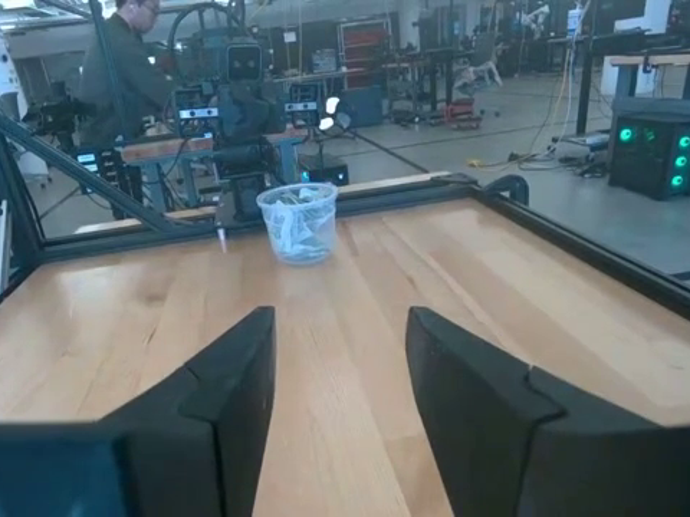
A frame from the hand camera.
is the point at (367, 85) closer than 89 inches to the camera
no
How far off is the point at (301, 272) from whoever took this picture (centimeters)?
58.6 centimeters
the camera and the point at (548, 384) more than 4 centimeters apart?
yes
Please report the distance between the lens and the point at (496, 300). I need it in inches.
19.0 inches
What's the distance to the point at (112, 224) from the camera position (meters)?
0.836 meters
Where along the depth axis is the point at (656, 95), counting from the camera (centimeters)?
333.4 centimeters
